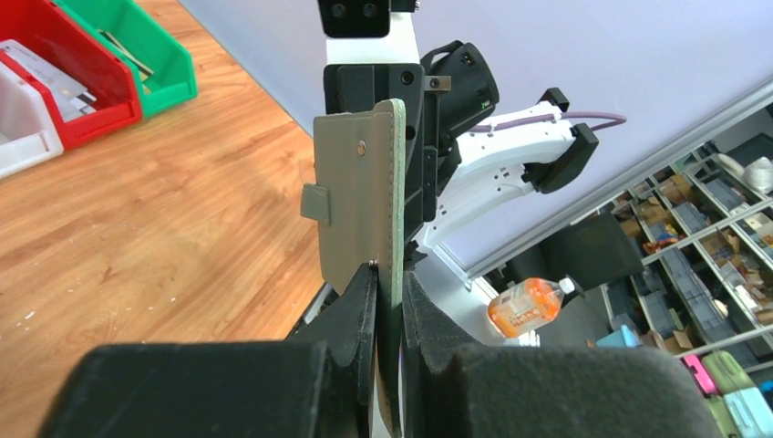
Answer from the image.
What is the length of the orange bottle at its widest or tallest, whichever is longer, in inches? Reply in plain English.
The overall length of the orange bottle works out to 7.9 inches.
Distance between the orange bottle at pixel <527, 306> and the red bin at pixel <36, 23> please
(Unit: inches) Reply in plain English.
The estimated distance from the red bin at pixel <36, 23> to the orange bottle at pixel <527, 306> is 37.3 inches.
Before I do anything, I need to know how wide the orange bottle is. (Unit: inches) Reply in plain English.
The breadth of the orange bottle is about 4.0 inches.
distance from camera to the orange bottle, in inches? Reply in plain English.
Along the camera's viewing axis, the orange bottle is 34.8 inches out.
